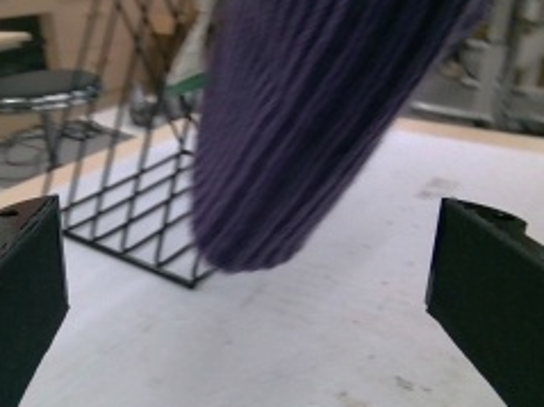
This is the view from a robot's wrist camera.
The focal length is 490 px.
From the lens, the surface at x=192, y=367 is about 0.251 metres away.
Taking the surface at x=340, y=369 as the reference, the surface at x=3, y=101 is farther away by 0.784 metres.
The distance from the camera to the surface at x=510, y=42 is 2.299 metres.
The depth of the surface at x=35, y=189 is 0.471 metres.
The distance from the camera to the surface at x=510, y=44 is 2.298 metres.
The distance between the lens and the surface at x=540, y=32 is 3.027 metres.
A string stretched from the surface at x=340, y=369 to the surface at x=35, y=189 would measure 0.361 metres.
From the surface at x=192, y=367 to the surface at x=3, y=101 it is 1.023 metres.
